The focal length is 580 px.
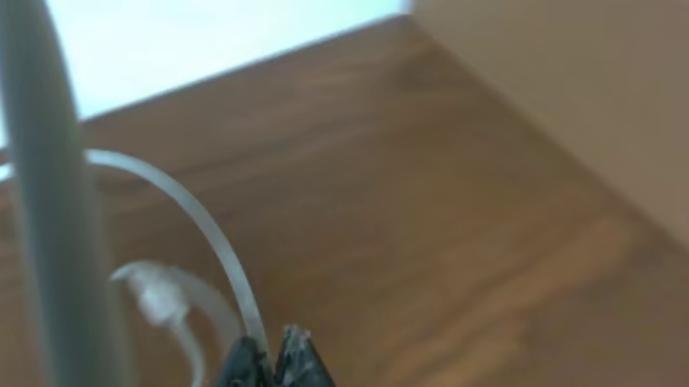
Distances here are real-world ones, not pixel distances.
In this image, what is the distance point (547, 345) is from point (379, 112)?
0.819ft

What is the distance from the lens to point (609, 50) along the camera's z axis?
464 millimetres

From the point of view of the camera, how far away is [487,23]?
0.550 m

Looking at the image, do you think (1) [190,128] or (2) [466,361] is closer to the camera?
(2) [466,361]

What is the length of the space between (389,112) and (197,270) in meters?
0.246

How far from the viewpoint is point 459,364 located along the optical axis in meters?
0.406

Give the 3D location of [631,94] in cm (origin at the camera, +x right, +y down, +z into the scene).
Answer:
(21.3, -7.5, 46.9)

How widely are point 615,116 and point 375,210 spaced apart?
0.201 metres

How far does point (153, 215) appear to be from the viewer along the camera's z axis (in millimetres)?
444

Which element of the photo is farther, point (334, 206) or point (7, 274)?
point (334, 206)

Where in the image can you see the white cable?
[52, 171]

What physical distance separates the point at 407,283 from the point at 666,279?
20.1cm

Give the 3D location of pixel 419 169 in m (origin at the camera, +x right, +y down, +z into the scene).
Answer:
(0.063, -0.021, 0.517)

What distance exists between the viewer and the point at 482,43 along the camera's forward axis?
563mm

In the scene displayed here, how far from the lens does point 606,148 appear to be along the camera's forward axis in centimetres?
50.9

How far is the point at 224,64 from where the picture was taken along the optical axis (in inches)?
21.78

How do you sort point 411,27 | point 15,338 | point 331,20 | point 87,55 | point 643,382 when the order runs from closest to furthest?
point 15,338 → point 643,382 → point 87,55 → point 331,20 → point 411,27

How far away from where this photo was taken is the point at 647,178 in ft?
1.616
